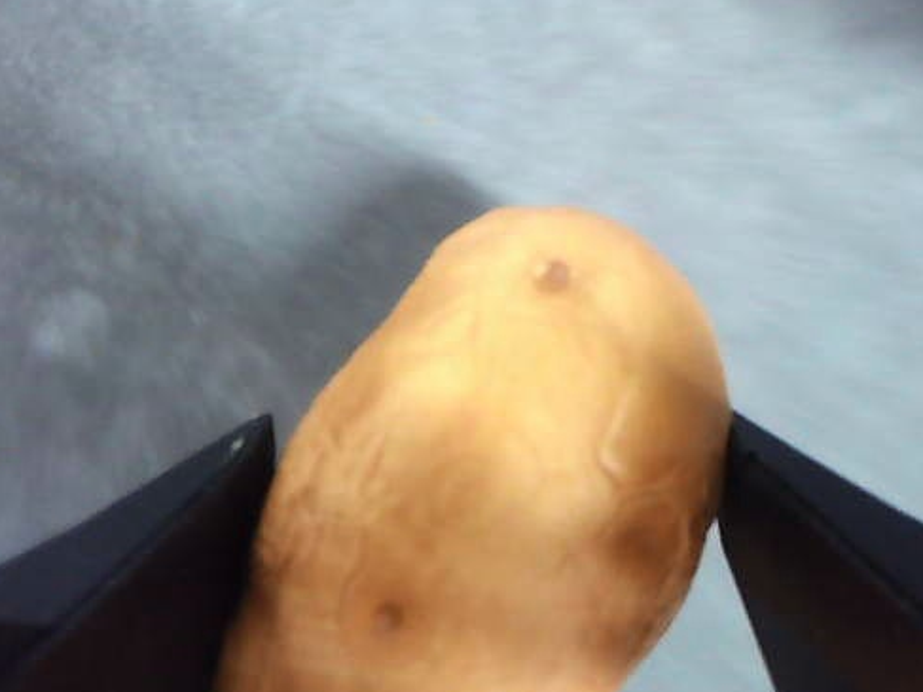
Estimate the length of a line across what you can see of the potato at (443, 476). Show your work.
Actual span ≈ 5.2 cm
Endpoints: (293, 434), (700, 550)
Span in the image = √((700 − 293)² + (550 − 434)²) = 423 px
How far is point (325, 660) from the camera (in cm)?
9.2
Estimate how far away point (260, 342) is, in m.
0.188
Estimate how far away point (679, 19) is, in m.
0.207
